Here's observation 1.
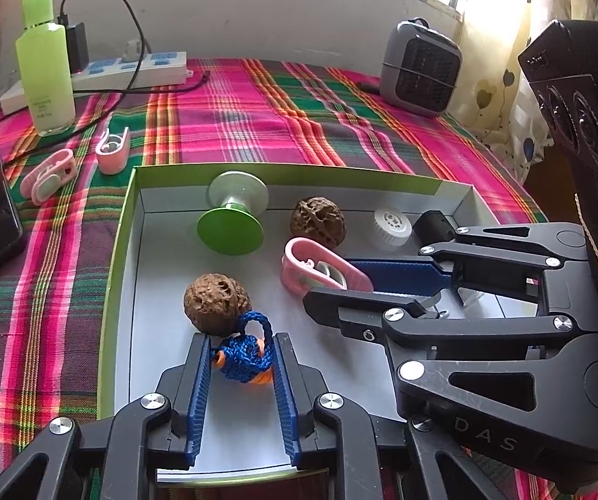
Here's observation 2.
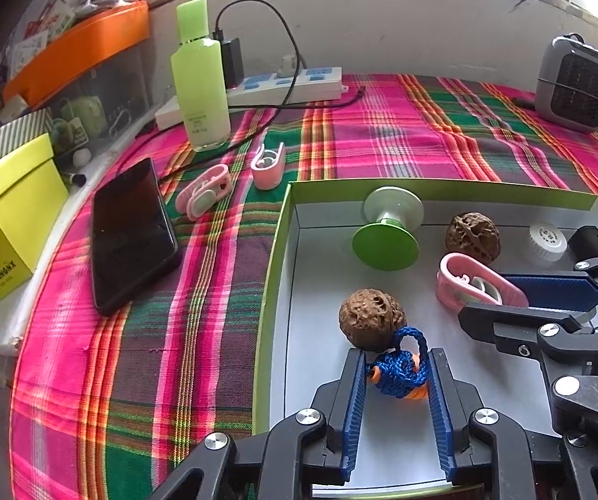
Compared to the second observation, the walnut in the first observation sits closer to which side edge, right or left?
left

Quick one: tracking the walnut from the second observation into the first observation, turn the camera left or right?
left

